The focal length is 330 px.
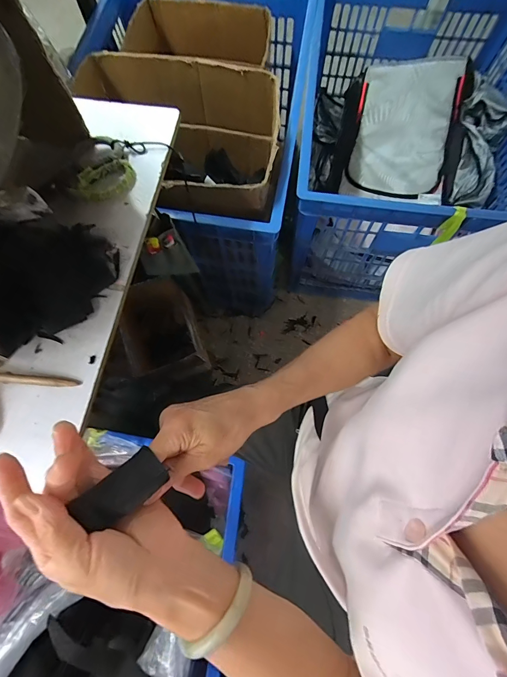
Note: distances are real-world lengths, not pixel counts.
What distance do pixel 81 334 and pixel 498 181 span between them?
1.179 meters

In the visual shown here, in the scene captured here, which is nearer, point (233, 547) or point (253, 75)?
point (233, 547)

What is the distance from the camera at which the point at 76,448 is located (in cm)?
22.7

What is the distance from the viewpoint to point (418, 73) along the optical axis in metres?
1.036

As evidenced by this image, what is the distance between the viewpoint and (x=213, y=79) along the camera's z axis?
32.52 inches

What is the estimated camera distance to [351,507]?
283mm

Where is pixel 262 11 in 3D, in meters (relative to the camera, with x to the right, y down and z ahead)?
(0.026, -0.950, 0.950)

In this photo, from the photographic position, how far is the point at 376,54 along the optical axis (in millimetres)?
1139

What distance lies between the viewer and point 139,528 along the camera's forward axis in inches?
9.23

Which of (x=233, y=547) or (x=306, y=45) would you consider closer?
(x=233, y=547)

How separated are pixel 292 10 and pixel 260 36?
12.0 cm

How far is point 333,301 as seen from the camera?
1169mm

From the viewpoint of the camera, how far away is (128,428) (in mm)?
651

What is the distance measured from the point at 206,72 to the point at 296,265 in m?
0.550

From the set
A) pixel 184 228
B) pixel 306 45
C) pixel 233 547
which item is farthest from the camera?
pixel 306 45

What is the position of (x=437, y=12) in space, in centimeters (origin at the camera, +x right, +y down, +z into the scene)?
(59.2, -104.4, 104.9)

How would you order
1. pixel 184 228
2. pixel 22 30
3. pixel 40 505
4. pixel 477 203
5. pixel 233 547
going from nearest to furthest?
1. pixel 40 505
2. pixel 22 30
3. pixel 233 547
4. pixel 184 228
5. pixel 477 203

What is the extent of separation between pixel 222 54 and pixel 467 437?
1398 millimetres

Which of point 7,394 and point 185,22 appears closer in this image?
point 7,394

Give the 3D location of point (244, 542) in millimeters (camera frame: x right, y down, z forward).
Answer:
(-26, 592, 951)

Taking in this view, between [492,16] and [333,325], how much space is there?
1.086 m

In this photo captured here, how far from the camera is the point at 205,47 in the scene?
1090 millimetres

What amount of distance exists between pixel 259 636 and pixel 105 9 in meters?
1.373
